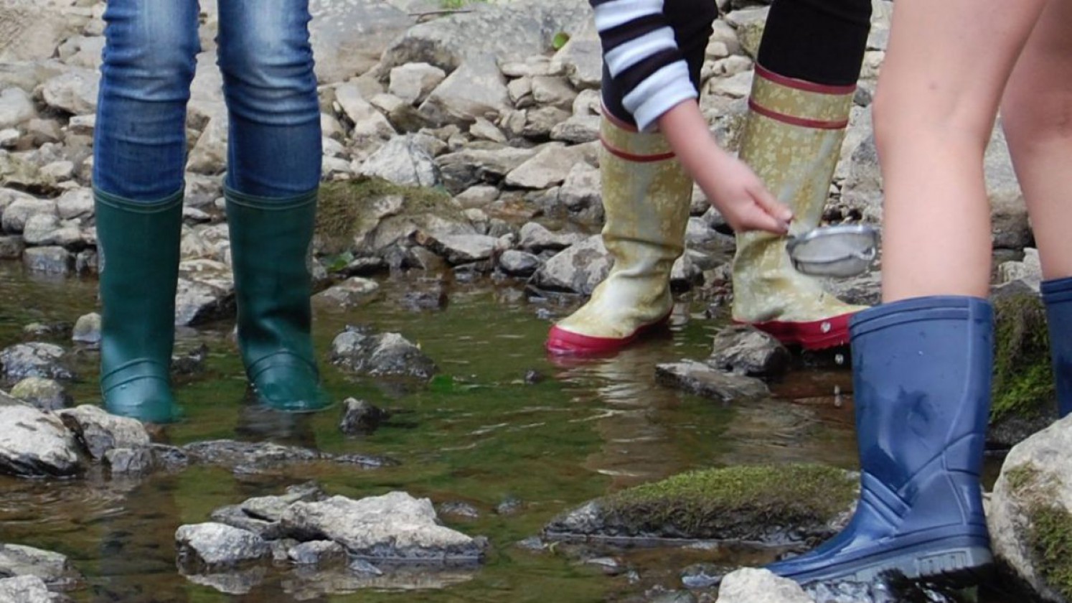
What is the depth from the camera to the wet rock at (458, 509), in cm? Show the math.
Opposite edges: (439, 505), (478, 512)
Real span across the line of sight: about 6.6 cm
Apparent span = sqrt((478 - 439)^2 + (512 - 505)^2) = 40 px
Focal length: about 1760 px
Distance from the camera = focal length * real span / apparent span = 1760 * 6.6 / 40 = 290.4 cm
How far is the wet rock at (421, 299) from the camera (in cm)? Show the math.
Opposite edges: (400, 300), (448, 299)
Real span across the line of sight: about 14.8 cm
Apparent span = sqrt((448 - 400)^2 + (300 - 299)^2) = 48 px
Distance from the camera = focal length * real span / apparent span = 1760 * 14.8 / 48 = 542.7 cm
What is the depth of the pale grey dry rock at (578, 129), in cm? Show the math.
Opposite edges: (550, 129), (600, 129)
Real span across the line of sight: about 23.1 cm
Apparent span = 600 - 550 = 50 px
Distance from the camera = focal length * real span / apparent span = 1760 * 23.1 / 50 = 813.1 cm
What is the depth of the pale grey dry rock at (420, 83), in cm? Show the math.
Opposite edges: (388, 76), (446, 76)
Real span across the line of sight: about 32.5 cm
Apparent span = 446 - 388 = 58 px
Distance from the camera = focal length * real span / apparent span = 1760 * 32.5 / 58 = 986.2 cm
